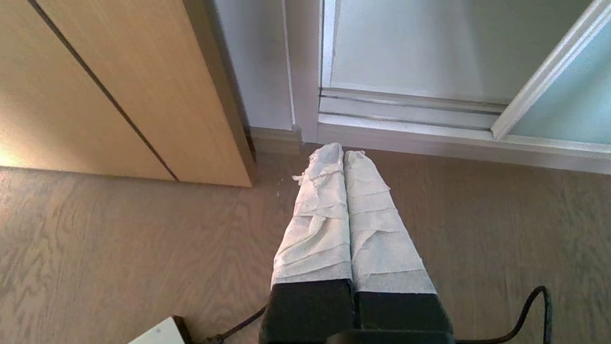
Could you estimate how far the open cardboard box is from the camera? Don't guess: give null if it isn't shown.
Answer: null
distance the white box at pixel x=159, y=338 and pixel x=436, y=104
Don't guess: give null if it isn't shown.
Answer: About 68.8 centimeters
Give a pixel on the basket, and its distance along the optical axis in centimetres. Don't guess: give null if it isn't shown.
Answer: null
